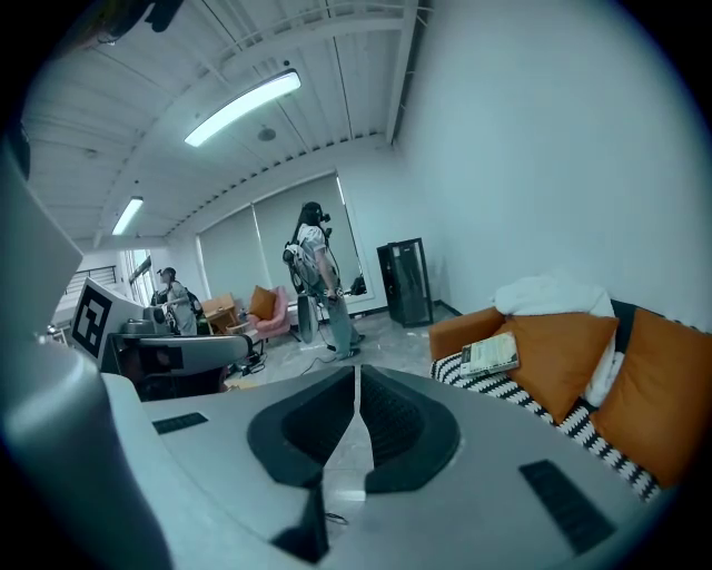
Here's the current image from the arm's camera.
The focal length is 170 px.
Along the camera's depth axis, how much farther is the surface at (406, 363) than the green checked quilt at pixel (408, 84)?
not in view
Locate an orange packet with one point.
not in frame
